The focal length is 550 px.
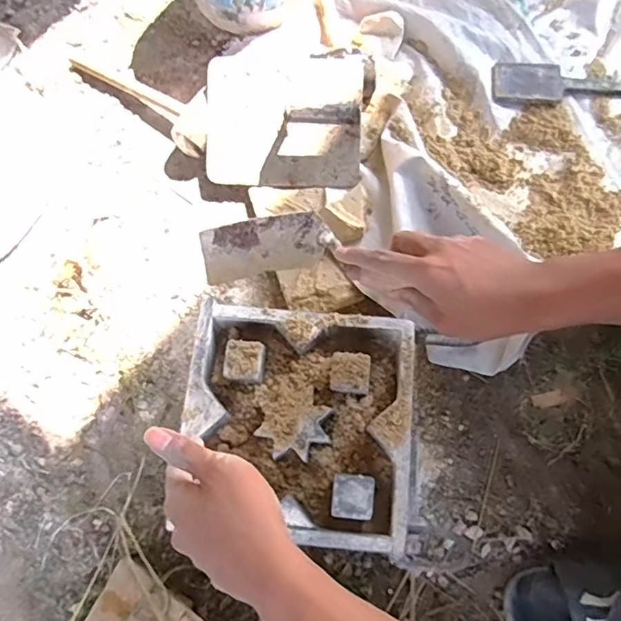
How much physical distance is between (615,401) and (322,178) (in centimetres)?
46.2

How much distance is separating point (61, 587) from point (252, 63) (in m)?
0.695

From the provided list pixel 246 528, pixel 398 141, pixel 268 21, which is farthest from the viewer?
pixel 268 21

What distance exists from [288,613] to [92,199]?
2.080ft

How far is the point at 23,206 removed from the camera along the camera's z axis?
781 millimetres

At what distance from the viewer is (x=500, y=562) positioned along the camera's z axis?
62.9cm

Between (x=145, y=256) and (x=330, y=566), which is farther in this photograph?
(x=145, y=256)

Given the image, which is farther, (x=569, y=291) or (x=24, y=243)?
(x=24, y=243)

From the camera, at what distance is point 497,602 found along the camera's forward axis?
618mm

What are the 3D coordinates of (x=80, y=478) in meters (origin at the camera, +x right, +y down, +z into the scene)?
(-0.280, 0.205, 0.673)

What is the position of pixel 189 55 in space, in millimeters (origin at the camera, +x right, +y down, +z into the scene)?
(-186, -391, 846)

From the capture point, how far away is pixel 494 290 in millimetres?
419

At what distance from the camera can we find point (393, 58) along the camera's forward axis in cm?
82.8

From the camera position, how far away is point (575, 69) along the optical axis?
80.8 centimetres

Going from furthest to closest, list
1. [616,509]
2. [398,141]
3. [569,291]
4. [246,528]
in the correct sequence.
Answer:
[398,141], [616,509], [569,291], [246,528]

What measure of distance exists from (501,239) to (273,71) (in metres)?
0.378

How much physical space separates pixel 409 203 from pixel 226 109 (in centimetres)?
28.0

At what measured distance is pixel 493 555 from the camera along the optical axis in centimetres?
63.2

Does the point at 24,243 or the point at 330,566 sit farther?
the point at 24,243

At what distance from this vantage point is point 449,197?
0.671m

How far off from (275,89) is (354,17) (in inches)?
8.79

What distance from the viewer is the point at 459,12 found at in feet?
2.747

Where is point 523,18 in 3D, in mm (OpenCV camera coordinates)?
(320, -439, 829)
